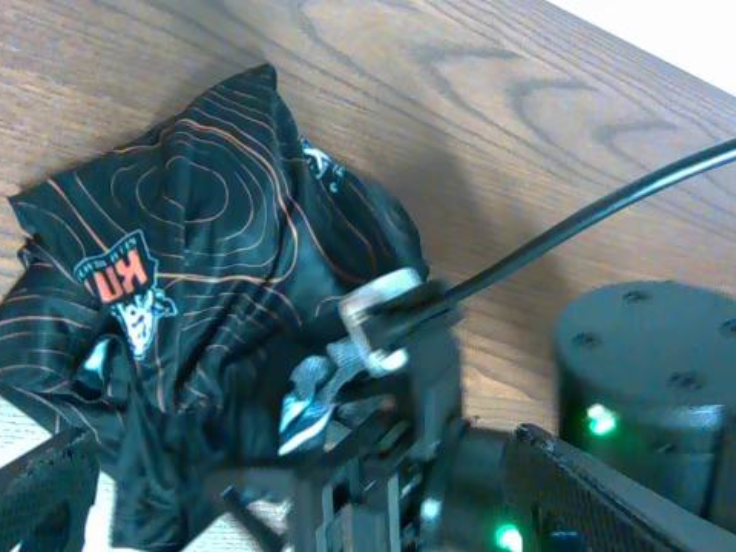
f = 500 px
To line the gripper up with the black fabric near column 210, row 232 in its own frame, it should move 4.9 centimeters to the left and 2.5 centimeters down.
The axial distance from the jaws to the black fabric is 18.3 centimeters.
